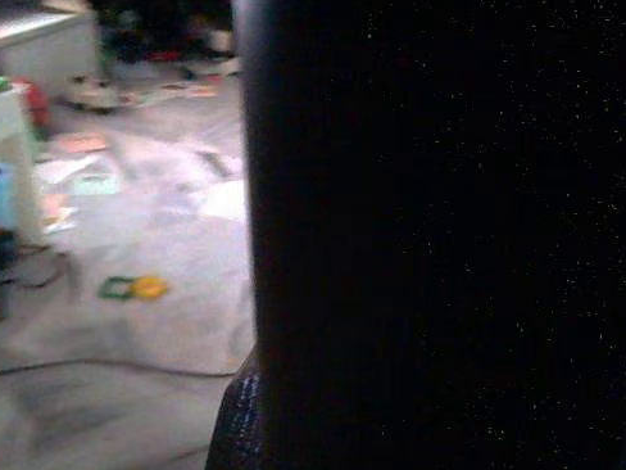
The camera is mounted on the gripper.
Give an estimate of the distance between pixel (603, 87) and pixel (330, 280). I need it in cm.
Looks like 3 centimetres.
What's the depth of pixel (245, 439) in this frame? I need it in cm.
It's 7 centimetres away.
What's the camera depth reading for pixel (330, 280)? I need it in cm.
6 centimetres or so.
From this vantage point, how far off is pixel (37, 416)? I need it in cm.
Its depth is about 94 centimetres.
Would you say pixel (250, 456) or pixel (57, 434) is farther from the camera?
Looks like pixel (57, 434).
